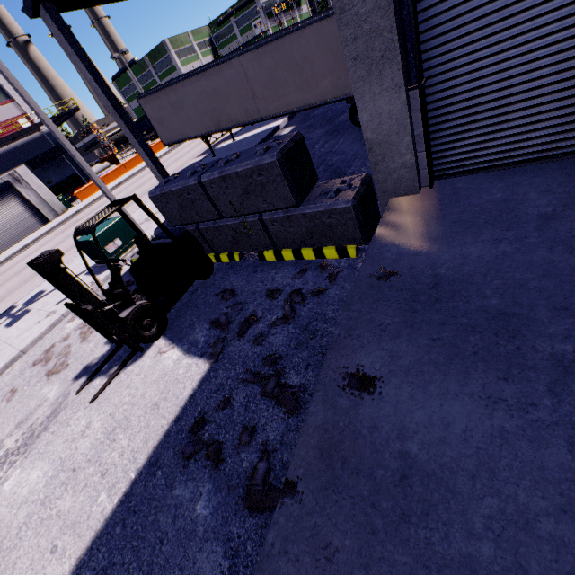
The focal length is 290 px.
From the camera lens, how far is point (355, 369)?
3.04m

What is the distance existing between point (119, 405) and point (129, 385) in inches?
13.6

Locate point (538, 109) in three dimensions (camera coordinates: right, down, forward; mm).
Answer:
(3270, -2323, 3744)

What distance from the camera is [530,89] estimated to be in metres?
3.65

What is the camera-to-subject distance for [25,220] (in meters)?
26.8

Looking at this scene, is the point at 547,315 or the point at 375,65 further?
the point at 375,65

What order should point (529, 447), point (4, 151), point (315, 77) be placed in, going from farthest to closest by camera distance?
point (4, 151), point (315, 77), point (529, 447)

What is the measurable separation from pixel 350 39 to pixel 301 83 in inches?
390

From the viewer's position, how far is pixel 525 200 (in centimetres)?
371

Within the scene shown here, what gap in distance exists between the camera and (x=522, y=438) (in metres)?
2.13

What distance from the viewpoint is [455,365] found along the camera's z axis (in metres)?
2.63

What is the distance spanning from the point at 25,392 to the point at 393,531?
298 inches

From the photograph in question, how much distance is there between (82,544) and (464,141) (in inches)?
282

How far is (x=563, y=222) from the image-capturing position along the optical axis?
322 centimetres

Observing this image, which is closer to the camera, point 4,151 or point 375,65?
point 375,65

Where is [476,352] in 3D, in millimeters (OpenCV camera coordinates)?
(1716, 591, 2609)

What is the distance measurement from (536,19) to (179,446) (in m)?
6.52

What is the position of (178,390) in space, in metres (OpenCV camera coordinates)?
(-1.64, 1.55, 4.33)

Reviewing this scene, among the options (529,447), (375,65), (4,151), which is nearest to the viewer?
(529,447)

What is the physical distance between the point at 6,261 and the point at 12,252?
4.41ft

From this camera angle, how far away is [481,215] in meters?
3.85

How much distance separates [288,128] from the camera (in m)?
16.9
